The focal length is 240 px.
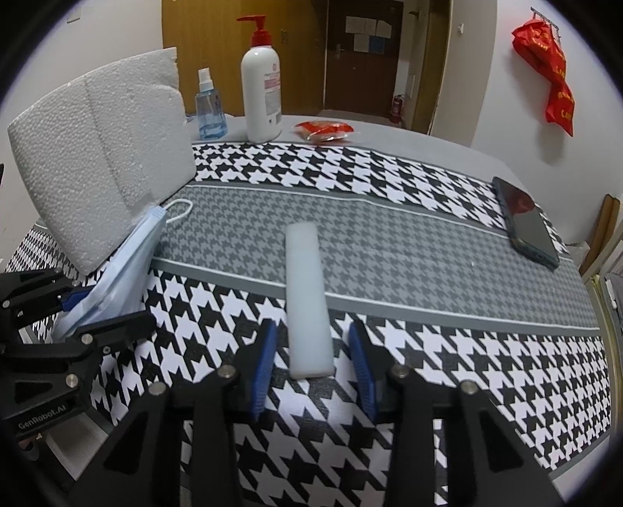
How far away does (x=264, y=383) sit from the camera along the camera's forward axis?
0.276 ft

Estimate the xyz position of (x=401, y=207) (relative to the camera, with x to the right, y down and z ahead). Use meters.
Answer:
(0.084, -0.055, 0.209)

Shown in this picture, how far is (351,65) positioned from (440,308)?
3.840 metres

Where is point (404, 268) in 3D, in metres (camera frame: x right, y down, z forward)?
(0.066, 0.002, 0.161)

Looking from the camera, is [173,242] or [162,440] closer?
[162,440]

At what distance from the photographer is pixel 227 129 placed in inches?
13.87

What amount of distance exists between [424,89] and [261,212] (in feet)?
8.907

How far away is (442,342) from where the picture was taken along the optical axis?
12.4 centimetres

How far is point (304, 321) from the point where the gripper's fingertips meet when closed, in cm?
1.0

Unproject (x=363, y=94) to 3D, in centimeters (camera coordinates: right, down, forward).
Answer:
(78.2, -257.8, 287.9)

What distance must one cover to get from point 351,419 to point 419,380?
0.048 metres

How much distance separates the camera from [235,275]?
0.508ft

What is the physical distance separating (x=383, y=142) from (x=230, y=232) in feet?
0.905

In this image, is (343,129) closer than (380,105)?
Yes

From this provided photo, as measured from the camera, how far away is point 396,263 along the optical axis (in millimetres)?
164

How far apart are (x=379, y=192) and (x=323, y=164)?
7.9 cm

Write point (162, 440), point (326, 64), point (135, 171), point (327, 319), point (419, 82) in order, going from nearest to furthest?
point (162, 440) → point (327, 319) → point (135, 171) → point (419, 82) → point (326, 64)

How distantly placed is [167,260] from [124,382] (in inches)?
3.88

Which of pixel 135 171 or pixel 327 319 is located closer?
pixel 327 319

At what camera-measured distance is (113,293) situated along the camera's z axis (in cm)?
10.0

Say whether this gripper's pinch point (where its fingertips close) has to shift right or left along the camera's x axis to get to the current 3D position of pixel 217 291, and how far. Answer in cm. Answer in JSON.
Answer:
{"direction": "left", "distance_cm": 6.3}

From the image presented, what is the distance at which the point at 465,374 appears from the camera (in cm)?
10.9

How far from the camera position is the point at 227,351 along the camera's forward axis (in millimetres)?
121

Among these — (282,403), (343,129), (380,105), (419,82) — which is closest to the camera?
(282,403)

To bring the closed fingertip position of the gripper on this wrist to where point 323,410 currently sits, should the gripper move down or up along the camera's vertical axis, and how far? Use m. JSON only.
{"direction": "down", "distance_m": 0.035}

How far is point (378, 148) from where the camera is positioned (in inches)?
11.87

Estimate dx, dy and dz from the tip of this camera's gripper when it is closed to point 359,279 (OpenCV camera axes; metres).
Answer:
(0.030, -0.028, 0.026)
